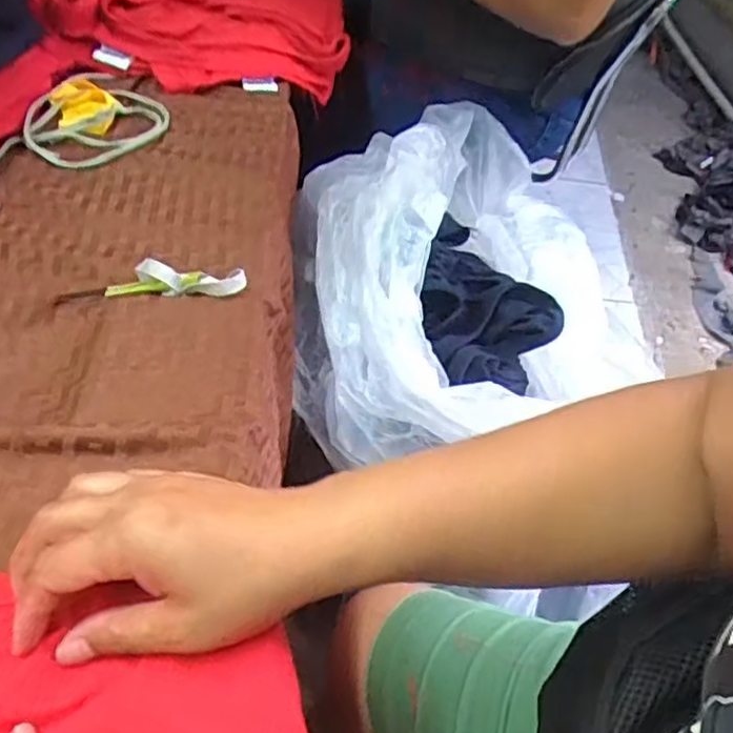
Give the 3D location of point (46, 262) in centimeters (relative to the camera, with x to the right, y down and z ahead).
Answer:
(-22.3, -7.3, 49.3)

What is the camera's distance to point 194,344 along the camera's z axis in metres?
0.432

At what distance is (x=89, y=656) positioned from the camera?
0.293 metres

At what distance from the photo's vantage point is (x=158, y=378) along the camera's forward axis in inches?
16.29

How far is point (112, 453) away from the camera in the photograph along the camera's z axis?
369 millimetres

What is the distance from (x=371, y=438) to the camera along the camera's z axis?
59.3 cm

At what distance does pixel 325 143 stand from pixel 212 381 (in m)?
0.422

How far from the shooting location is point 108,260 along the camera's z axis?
0.496m

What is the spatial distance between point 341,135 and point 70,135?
0.301 metres

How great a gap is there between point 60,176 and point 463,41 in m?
0.549

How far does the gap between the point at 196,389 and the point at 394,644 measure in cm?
24.9

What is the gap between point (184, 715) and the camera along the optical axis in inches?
10.76

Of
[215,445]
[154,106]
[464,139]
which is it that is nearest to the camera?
[215,445]

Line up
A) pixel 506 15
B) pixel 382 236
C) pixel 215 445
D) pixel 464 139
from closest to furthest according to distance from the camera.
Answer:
pixel 215 445, pixel 382 236, pixel 506 15, pixel 464 139

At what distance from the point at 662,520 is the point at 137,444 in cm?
25.6

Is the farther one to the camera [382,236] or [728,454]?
[382,236]

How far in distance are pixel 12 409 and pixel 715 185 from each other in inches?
75.74

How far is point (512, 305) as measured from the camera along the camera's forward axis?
0.728 meters

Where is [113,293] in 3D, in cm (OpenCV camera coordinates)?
(-16.7, -4.8, 46.4)

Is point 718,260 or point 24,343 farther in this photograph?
point 718,260

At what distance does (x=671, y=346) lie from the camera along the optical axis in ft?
4.738

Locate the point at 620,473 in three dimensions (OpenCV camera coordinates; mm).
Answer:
(107, 45, 299)

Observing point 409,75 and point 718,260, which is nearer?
point 409,75
